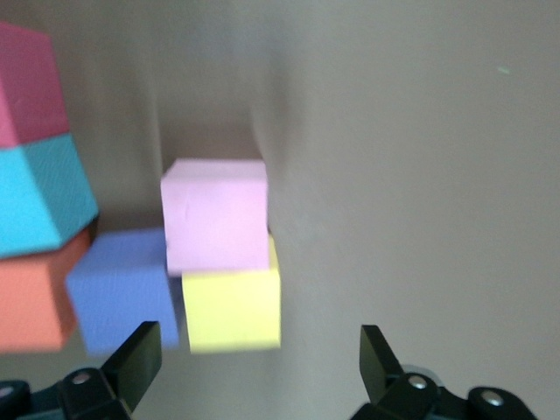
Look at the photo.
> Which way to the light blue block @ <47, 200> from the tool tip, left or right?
left
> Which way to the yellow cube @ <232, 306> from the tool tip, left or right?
left
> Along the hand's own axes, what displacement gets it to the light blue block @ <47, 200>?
12.3 cm to the left; 6.7 cm up; 3.3 cm forward
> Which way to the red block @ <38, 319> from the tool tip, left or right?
left
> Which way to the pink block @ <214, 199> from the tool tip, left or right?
left
